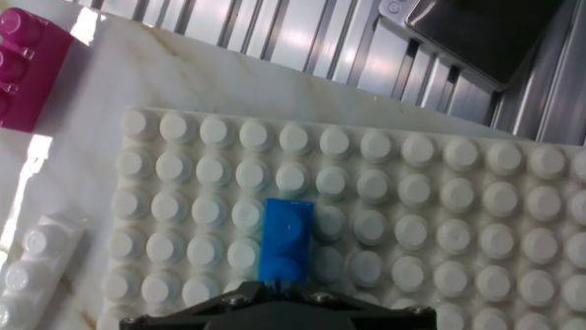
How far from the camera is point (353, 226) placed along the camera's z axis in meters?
0.350

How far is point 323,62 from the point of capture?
0.392 meters

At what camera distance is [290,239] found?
0.910 ft

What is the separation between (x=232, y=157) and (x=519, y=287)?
0.788 feet

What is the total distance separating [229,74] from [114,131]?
4.45 inches

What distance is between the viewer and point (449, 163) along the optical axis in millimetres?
343

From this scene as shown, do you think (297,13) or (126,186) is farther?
(297,13)

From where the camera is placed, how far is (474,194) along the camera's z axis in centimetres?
34.6

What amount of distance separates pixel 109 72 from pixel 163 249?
16.7 cm

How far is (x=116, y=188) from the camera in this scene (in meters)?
0.387

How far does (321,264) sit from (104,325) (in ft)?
0.569

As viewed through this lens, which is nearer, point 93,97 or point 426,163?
point 426,163

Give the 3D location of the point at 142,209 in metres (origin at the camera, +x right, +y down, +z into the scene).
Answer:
(-0.118, 0.035, 0.349)

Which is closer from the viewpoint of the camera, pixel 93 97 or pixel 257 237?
pixel 257 237

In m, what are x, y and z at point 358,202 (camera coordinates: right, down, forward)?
(0.051, 0.029, 0.350)

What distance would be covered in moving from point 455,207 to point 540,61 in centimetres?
15.7

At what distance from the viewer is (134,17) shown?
0.399 m

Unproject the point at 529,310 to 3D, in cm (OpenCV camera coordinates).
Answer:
(17.8, 11.0, 34.1)

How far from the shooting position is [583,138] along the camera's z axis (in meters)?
0.384

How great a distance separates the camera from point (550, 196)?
0.337m

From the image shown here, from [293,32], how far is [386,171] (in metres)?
0.150
